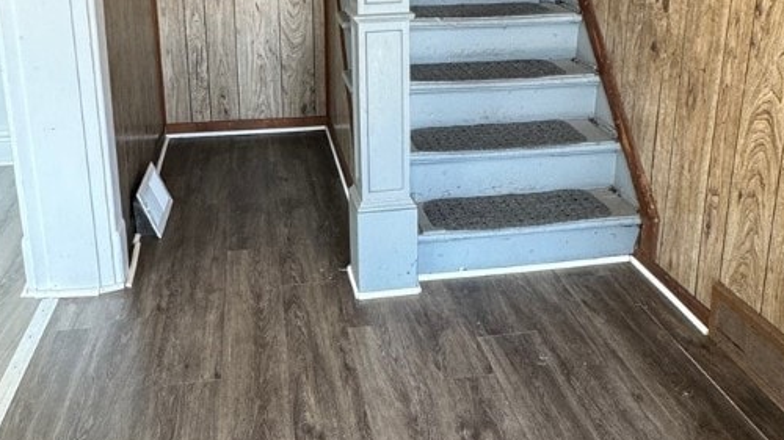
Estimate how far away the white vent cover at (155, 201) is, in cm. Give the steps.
Endpoints: (158, 169), (137, 233)
Real span ≈ 25.5 cm
Span in pixels = sqrt((158 - 137)^2 + (233 - 169)^2) = 67 px
Focal length ≈ 760 px
Distance from the camera = focal length * real span / span in pixels = 760 * 25.5 / 67 = 289.3 cm
